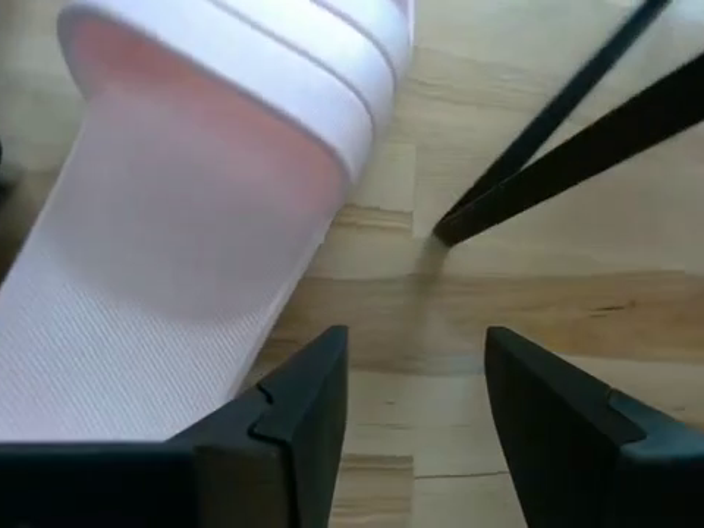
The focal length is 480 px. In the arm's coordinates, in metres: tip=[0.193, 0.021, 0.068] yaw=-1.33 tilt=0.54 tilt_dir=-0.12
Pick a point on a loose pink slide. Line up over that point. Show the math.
Loose pink slide: pixel (191, 220)
Where the gripper would land: (367, 346)
Offset right in the image ≈ -0.063 m
Offset up in the image ≈ 0.041 m
Image right, in the arm's axes = (cos(yaw), sin(yaw)) = (cos(-1.33), sin(-1.33)) = (0.238, -0.971)
Image up, in the arm's axes = (-sin(yaw), cos(yaw)) = (0.971, 0.238)
Move = offset right × image right + offset up × image up = -0.063 × (0.238, -0.971) + 0.041 × (0.971, 0.238) = (0.025, 0.071) m
Target = tip + move = (0.193, 0.021) + (0.025, 0.071) = (0.218, 0.092) m
Length of the move = √(0.025² + 0.071²) = 0.075 m
Lined up to begin with (within 0.02 m)? 0.075 ≥ 0.02, so no
